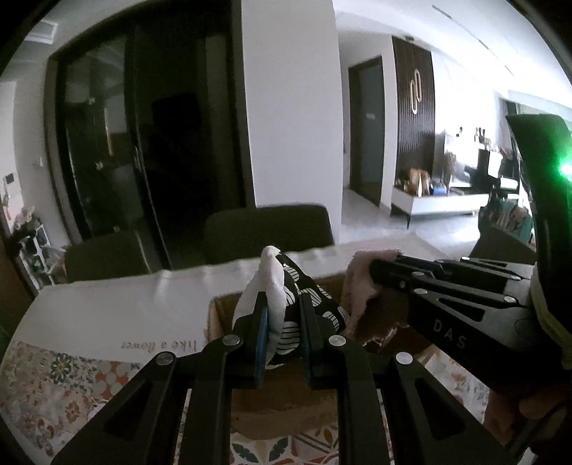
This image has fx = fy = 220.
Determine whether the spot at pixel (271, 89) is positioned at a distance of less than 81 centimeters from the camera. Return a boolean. False
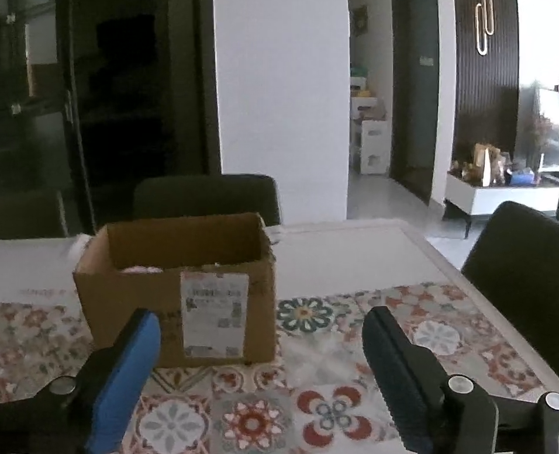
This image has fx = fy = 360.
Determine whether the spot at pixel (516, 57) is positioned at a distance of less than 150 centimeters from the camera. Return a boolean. False
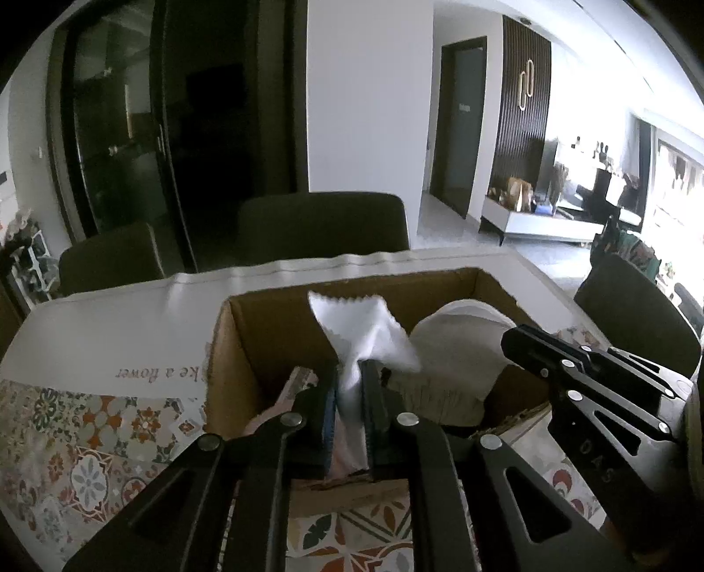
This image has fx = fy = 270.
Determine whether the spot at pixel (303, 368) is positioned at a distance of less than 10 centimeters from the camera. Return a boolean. False
